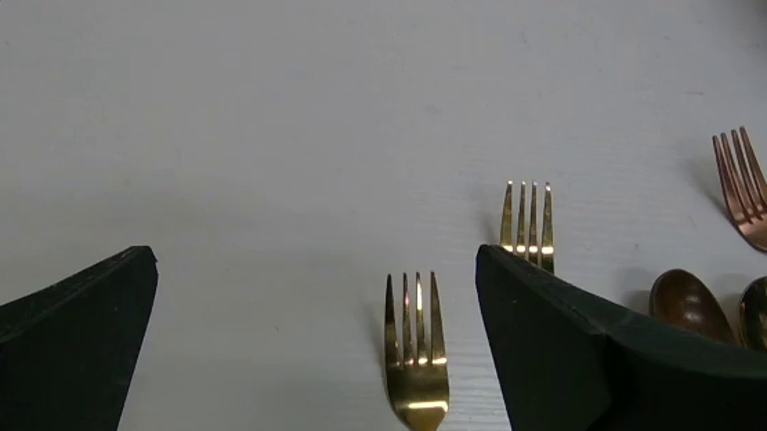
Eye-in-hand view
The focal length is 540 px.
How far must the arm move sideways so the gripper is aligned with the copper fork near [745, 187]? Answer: 20.5 cm right
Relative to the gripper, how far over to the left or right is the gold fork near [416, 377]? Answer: 3.8 cm right
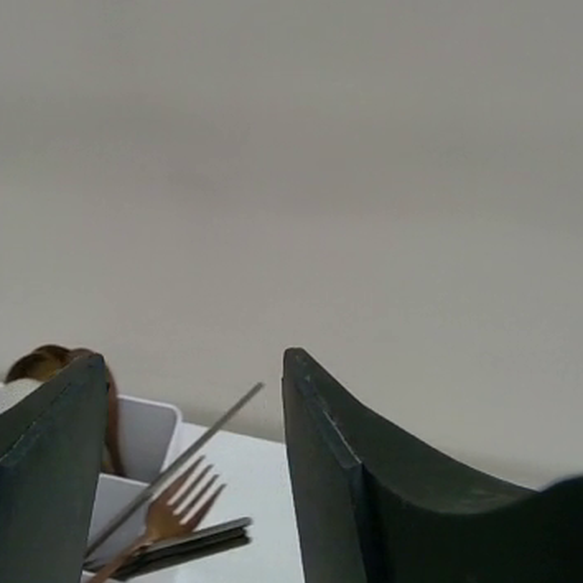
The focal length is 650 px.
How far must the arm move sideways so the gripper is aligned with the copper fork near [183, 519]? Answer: 1.2 cm left
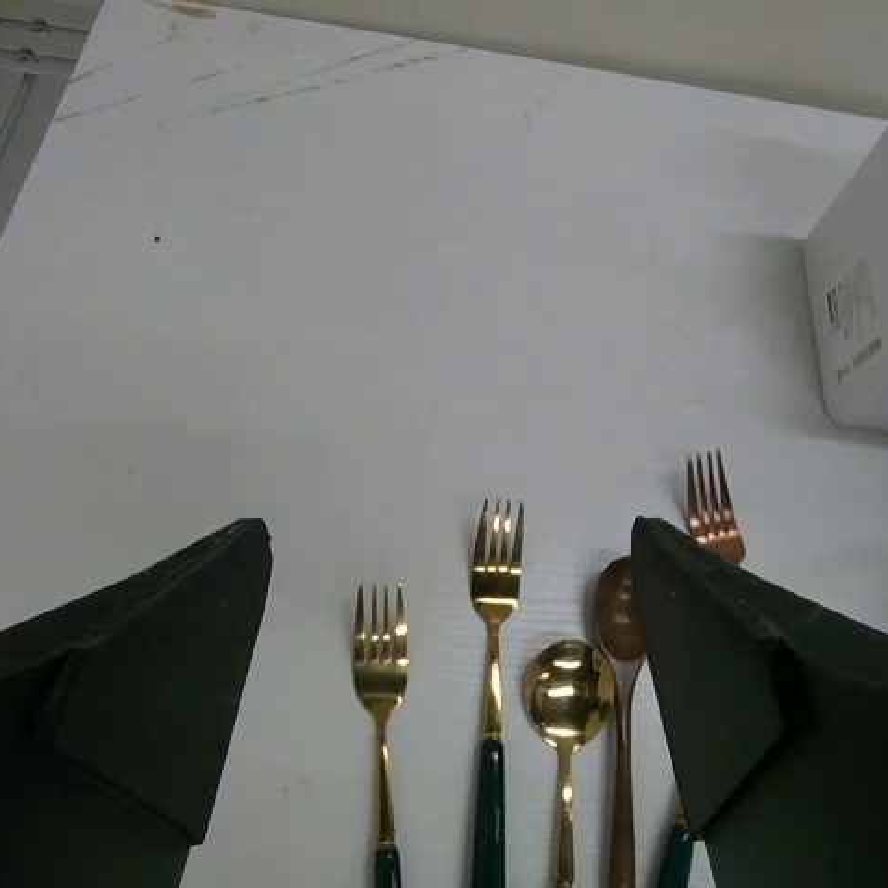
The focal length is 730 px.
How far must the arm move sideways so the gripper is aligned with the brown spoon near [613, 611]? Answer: 7.2 cm right
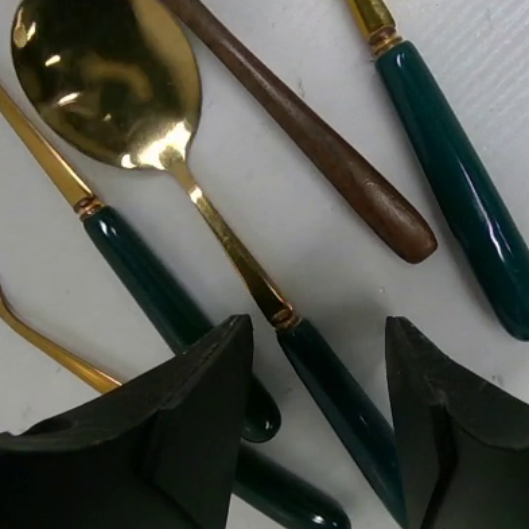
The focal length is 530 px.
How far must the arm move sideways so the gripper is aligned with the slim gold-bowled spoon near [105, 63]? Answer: 5.1 cm left
